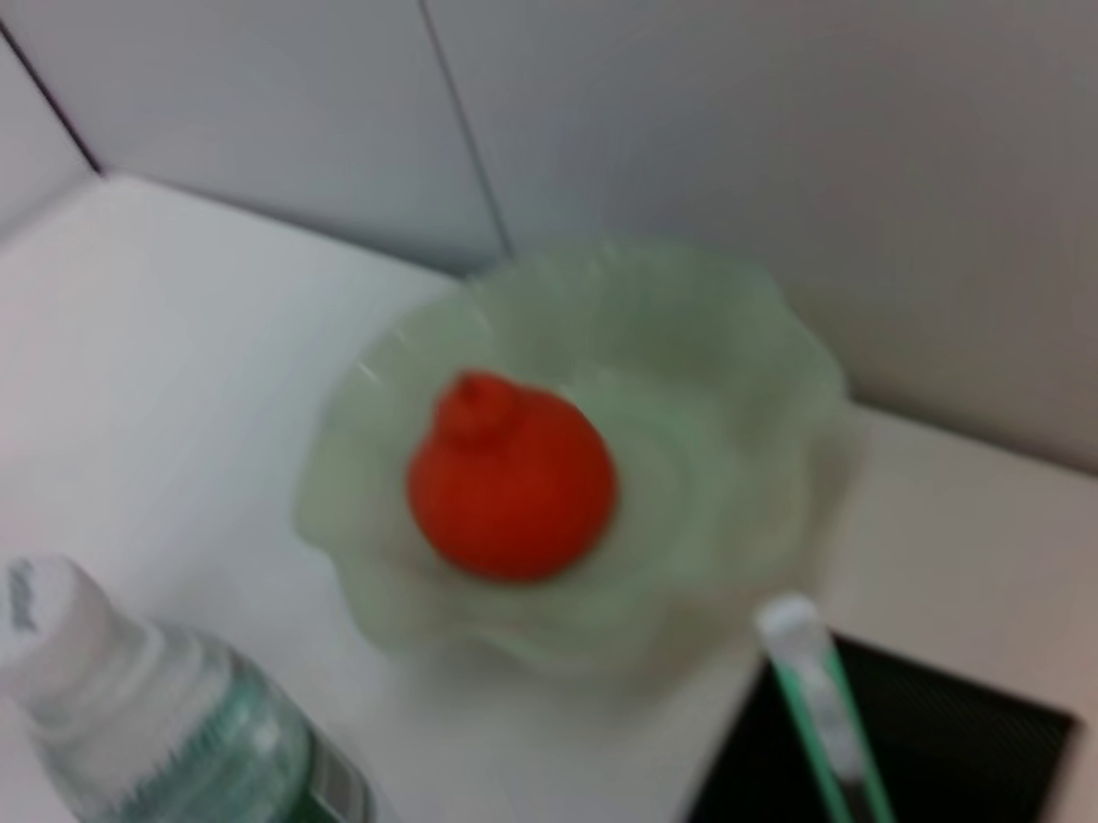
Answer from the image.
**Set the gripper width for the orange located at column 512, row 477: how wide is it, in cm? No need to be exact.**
8cm

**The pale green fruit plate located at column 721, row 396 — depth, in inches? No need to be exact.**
18in

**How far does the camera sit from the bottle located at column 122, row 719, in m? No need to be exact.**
0.26m

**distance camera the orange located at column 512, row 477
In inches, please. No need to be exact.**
15in

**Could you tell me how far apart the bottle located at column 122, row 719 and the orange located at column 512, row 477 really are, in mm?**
167mm

